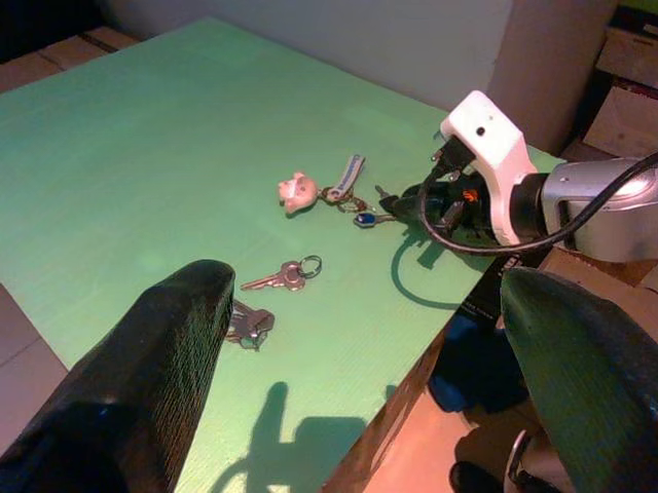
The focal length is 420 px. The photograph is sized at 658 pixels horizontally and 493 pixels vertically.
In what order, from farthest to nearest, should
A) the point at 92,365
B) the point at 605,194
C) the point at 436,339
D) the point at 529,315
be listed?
the point at 436,339 → the point at 605,194 → the point at 529,315 → the point at 92,365

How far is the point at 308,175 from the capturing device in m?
0.431

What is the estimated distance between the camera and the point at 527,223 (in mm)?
283

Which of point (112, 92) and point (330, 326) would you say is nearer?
point (330, 326)

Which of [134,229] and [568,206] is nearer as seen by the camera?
[568,206]

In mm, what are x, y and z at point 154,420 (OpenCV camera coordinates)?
(-26, 25, 60)

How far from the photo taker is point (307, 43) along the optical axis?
588 millimetres

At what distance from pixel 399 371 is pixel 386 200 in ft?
0.547

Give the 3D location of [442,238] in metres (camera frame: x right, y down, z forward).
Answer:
(0.073, -0.007, 0.274)

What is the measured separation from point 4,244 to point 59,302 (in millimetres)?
94

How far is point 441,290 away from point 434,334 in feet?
0.139

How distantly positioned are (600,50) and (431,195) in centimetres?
71.1

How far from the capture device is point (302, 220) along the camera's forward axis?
391 mm

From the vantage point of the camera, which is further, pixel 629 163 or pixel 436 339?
pixel 436 339

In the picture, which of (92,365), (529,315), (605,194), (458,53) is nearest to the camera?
(92,365)

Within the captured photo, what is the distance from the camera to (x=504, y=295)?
0.333ft

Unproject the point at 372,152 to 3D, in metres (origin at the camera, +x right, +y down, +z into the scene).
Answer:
(0.045, -0.105, 0.455)

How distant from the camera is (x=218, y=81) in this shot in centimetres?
55.3

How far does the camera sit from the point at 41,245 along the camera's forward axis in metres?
0.367

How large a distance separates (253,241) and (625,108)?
0.825m

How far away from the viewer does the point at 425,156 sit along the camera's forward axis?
45.1 centimetres

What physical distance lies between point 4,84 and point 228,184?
25.03 inches

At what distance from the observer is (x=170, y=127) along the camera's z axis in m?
0.484
